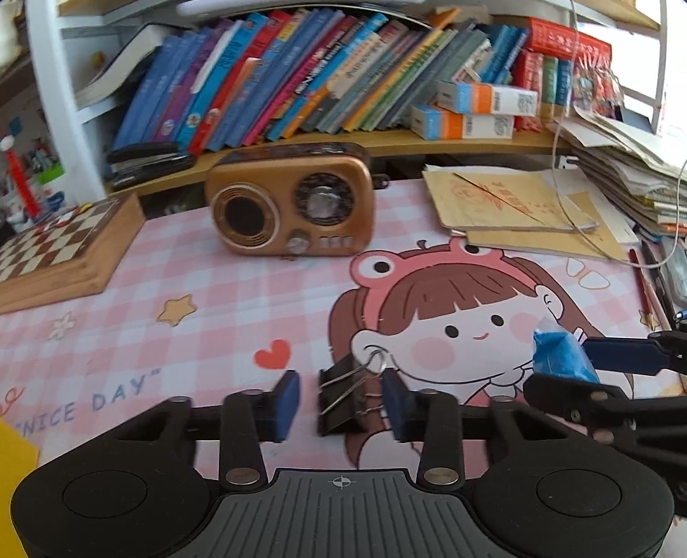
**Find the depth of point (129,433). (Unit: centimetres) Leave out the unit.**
7.1

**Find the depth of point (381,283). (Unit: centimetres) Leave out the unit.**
25.8

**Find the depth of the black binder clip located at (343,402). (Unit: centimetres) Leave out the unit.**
17.2

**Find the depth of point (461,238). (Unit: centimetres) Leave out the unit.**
30.0

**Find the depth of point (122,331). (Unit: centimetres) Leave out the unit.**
23.4

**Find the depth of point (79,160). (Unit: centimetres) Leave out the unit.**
31.5

